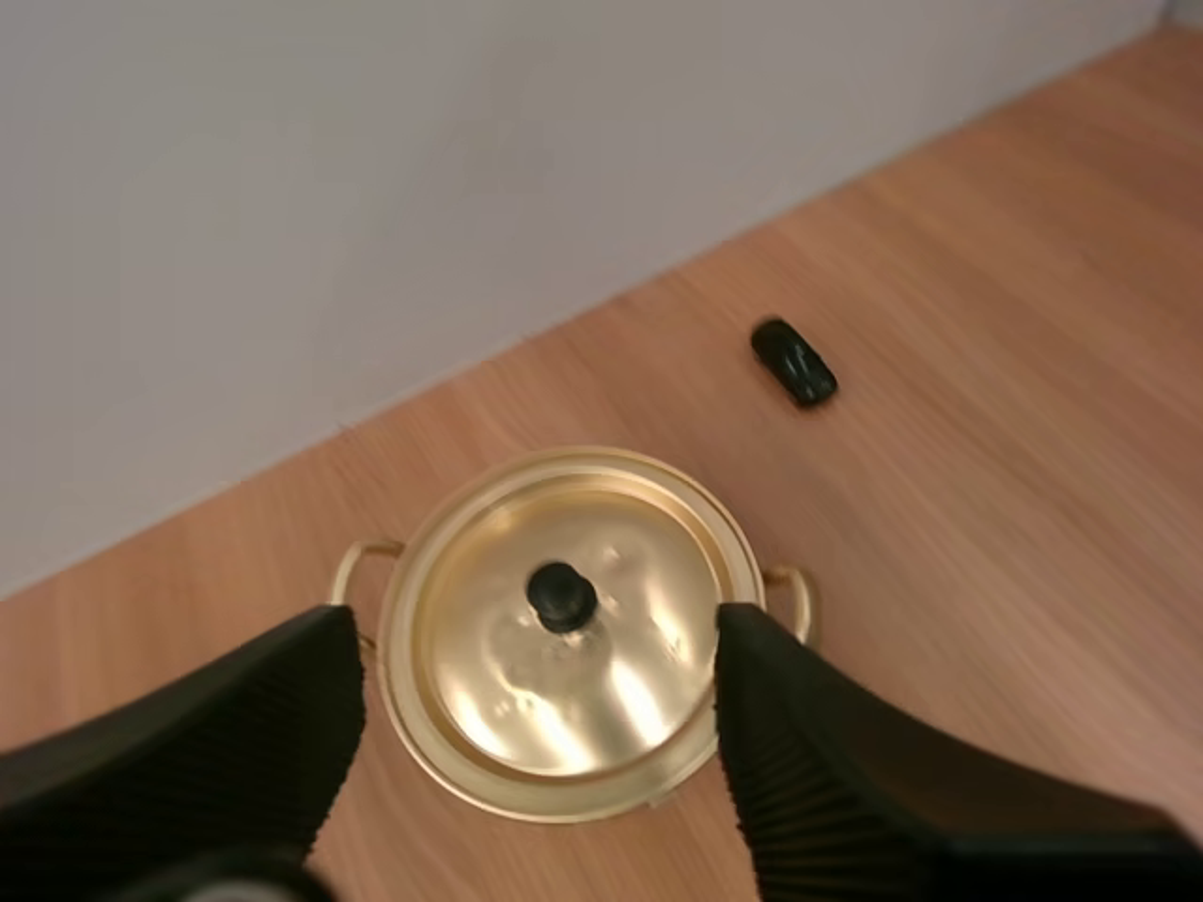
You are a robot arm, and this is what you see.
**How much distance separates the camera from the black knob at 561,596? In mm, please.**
From the lens, the black knob at 561,596 is about 296mm away.

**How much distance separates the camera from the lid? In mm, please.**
From the lens, the lid is about 315mm away.

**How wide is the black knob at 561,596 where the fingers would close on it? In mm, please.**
The physical width of the black knob at 561,596 comes out to 30mm.

